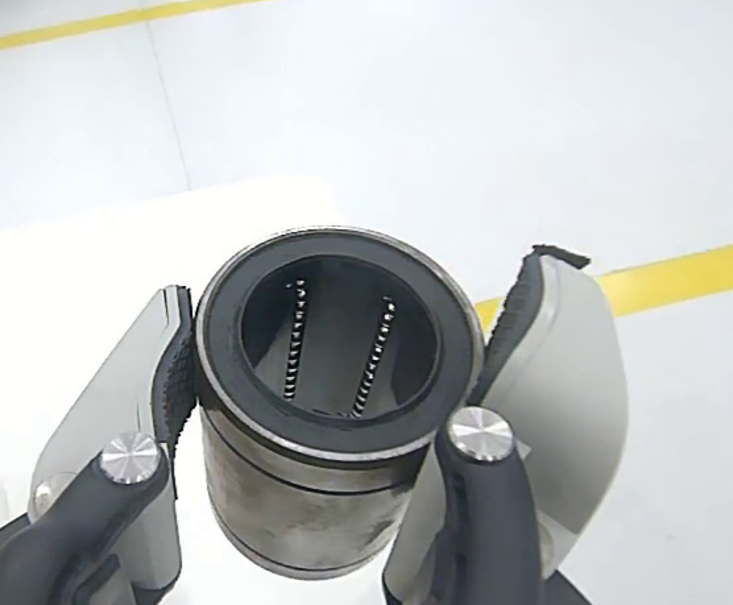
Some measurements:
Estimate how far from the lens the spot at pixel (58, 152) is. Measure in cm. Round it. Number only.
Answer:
149
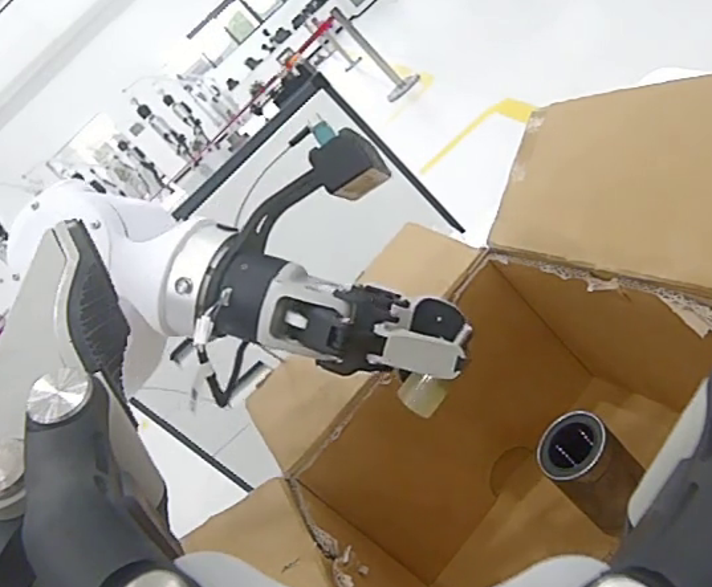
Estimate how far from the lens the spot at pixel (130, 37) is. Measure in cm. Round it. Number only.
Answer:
586
